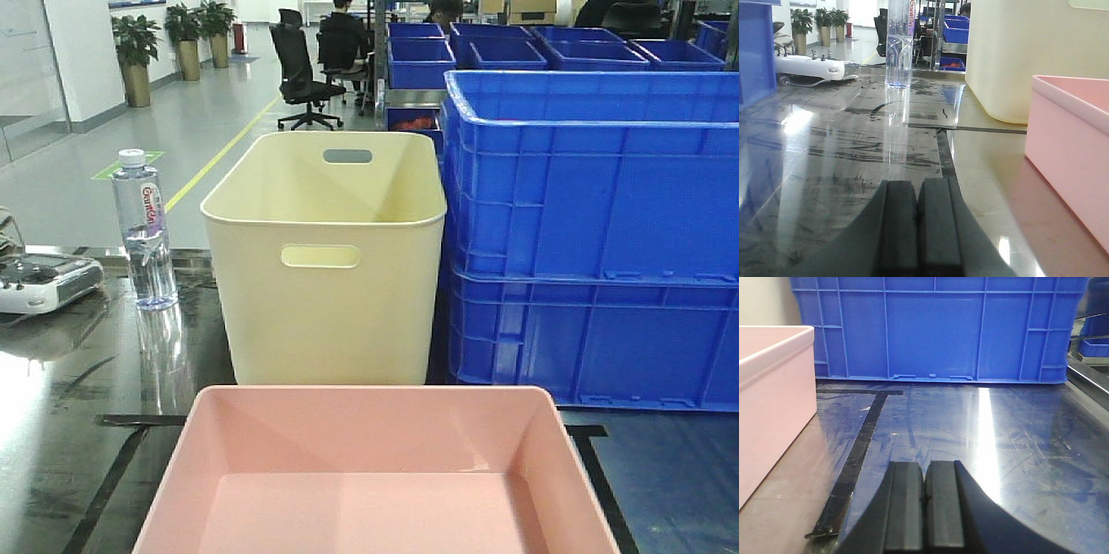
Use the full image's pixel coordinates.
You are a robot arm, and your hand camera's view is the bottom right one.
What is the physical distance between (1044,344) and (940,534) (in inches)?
15.98

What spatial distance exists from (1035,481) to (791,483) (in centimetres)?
20.8

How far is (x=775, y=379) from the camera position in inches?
9.83

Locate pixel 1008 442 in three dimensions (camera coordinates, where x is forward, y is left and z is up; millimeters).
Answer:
(302, -89, -39)

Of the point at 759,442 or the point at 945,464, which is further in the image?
the point at 759,442

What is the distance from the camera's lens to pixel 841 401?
39.0 cm

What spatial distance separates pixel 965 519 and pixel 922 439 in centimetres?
22.8

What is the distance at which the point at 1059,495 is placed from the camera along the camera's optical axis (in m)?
0.233

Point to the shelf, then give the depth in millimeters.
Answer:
(998, 439), 308 millimeters

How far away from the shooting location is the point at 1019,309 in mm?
404

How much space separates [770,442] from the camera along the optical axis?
252 mm

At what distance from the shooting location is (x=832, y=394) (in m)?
0.415

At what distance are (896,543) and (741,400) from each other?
18.8cm

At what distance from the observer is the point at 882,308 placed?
414 mm

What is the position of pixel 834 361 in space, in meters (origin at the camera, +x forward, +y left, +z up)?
(0.450, 0.140, 0.069)

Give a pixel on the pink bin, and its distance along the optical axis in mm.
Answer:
[768,392], 239 mm

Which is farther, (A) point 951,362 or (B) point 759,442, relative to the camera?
(A) point 951,362

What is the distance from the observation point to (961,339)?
427 mm
